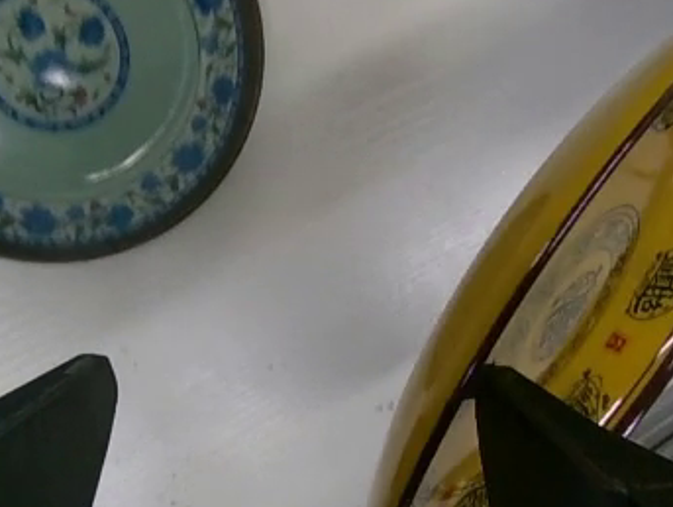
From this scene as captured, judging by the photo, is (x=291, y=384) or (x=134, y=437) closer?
(x=134, y=437)

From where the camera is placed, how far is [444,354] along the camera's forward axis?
0.406 ft

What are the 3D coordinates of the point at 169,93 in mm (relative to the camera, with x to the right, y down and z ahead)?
(-63, -60, 290)

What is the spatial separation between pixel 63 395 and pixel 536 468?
7.5 cm

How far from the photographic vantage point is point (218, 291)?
0.315 meters

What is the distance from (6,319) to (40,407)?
0.623 ft

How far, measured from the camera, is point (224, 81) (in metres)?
0.291

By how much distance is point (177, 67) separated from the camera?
290 millimetres

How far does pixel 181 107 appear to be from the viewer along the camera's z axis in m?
0.292

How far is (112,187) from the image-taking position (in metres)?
0.286

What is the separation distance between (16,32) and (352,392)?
7.78 inches

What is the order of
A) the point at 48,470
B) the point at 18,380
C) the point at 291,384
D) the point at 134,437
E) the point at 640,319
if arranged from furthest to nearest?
the point at 291,384 → the point at 134,437 → the point at 18,380 → the point at 640,319 → the point at 48,470

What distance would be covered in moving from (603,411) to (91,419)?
0.139 metres

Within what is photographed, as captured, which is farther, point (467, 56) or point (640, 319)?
point (467, 56)

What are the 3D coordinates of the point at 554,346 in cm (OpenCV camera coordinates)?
(5.5, 2.4, 19.4)

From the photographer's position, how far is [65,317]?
294mm

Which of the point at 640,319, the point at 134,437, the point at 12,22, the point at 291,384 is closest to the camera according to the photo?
the point at 640,319

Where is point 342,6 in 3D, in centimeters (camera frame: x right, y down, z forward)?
(0.2, -9.8, 31.4)

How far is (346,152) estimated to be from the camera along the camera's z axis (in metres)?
0.325

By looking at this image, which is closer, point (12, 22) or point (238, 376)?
point (12, 22)

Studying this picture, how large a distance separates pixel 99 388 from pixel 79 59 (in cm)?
16.9

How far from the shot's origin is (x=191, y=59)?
0.953 ft
